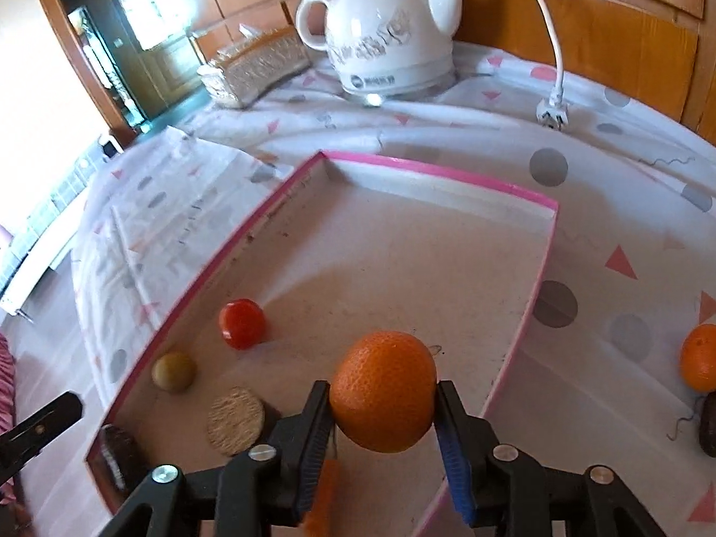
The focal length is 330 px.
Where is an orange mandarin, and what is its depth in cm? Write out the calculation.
Pixel: (384, 391)
Edge pixels: (330, 386), (435, 397)
Apparent span = √((435 − 330)² + (397 − 386)²) = 106 px
True span ≈ 3.3 cm
Depth = focal length × true span / apparent span = 330 × 3.3 / 106 = 10.3 cm
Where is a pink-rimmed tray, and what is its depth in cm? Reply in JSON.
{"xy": [443, 178], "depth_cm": 20.6}
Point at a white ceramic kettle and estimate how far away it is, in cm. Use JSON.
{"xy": [389, 21], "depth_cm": 25.6}
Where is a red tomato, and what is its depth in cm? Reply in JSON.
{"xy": [242, 324], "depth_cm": 17.7}
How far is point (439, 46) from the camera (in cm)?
29.1
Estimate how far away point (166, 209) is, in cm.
32.9
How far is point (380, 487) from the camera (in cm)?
13.7
